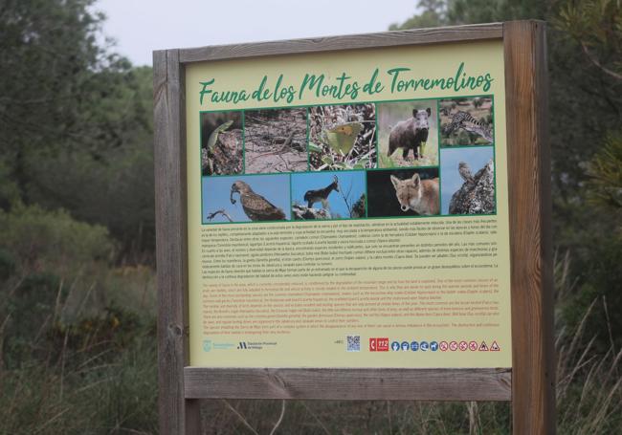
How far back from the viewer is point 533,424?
344 centimetres

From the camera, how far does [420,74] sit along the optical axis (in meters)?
3.55

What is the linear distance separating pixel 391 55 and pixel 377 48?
62 millimetres

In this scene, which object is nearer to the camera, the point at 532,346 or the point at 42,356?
the point at 532,346

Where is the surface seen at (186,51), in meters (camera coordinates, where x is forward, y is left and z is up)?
(3.81, 0.49, 0.66)

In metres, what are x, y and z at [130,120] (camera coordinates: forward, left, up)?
(11.58, 2.16, 1.16)

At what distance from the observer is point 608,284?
6215mm

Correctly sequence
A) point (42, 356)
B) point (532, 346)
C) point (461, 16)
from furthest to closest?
point (461, 16)
point (42, 356)
point (532, 346)

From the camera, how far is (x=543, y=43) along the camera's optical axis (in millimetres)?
3545

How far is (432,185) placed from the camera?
138 inches

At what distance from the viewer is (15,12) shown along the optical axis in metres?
8.88

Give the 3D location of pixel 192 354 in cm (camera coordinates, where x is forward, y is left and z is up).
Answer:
(375, 46, -53)

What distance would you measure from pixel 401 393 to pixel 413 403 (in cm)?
187

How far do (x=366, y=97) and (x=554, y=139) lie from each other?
6.03 m

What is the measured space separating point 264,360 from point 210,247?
1.59ft

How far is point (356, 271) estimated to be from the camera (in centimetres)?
354

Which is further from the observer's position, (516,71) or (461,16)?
(461,16)

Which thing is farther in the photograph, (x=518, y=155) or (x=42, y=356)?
(x=42, y=356)

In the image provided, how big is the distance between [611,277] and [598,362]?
560mm

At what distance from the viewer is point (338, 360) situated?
3.57 metres

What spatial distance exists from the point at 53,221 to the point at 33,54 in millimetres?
6932

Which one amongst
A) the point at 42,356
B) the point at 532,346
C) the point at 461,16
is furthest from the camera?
the point at 461,16

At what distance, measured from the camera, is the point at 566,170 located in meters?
9.41
